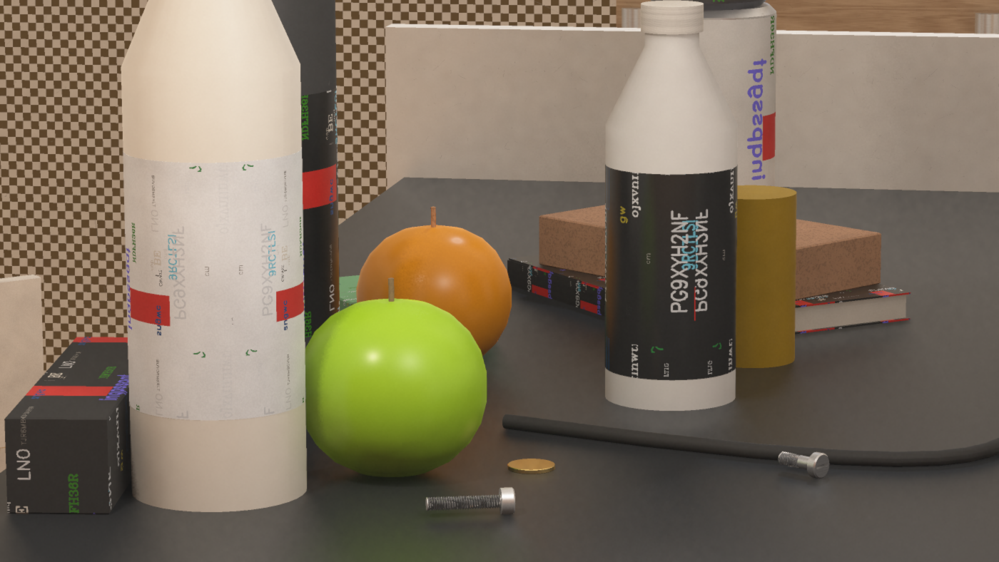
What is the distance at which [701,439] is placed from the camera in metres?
1.541

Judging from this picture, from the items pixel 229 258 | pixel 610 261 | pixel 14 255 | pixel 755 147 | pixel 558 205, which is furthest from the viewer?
pixel 14 255

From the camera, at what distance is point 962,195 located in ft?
7.366

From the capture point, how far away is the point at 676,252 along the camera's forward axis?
5.289 feet

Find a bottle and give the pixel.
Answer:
(671,225)

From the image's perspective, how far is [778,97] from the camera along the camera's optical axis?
89.41 inches

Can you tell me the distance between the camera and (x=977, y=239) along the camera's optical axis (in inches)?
81.96

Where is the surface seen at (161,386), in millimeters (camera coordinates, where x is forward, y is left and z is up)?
(1439, 143, -45)

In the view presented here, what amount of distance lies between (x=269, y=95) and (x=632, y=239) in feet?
0.853

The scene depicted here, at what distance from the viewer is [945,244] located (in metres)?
2.065

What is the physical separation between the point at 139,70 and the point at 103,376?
16.1 centimetres

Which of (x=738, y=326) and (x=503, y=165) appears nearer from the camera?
(x=738, y=326)

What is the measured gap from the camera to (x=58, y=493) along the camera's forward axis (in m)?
1.438

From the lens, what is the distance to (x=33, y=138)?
4187mm

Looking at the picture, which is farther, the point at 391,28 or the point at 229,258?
the point at 391,28

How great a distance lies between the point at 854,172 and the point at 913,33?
10.0 cm

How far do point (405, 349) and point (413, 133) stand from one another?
868 mm

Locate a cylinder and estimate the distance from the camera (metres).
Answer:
[766,276], 1.712 metres

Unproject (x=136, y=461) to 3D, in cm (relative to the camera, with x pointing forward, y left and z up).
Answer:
(146.1, 15.6, -7.8)
